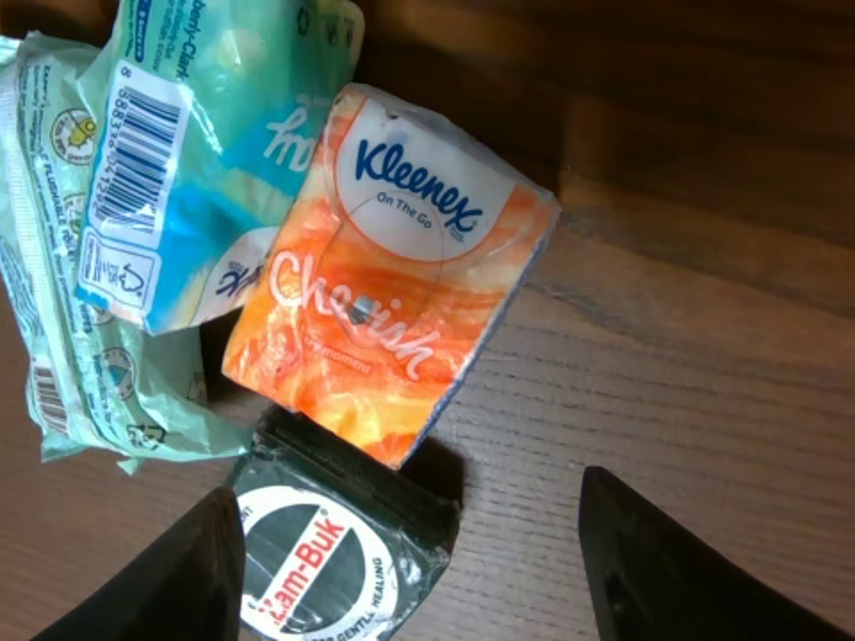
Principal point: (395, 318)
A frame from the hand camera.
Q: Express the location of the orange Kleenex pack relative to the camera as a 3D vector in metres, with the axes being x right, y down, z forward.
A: (0.005, -0.019, 0.120)
